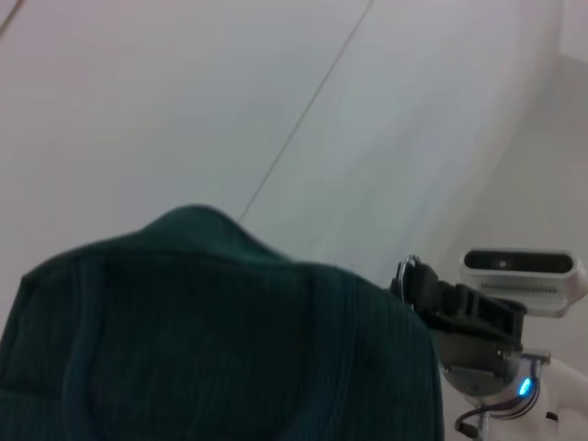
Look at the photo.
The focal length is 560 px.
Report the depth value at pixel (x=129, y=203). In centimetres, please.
Roughly 53.3 cm from the viewpoint.
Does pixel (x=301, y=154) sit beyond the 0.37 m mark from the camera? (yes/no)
Yes
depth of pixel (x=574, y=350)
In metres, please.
Its depth is about 1.513 m.
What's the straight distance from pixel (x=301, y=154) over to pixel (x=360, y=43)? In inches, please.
Roughly 6.3 in.
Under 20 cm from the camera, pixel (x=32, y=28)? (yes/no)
No
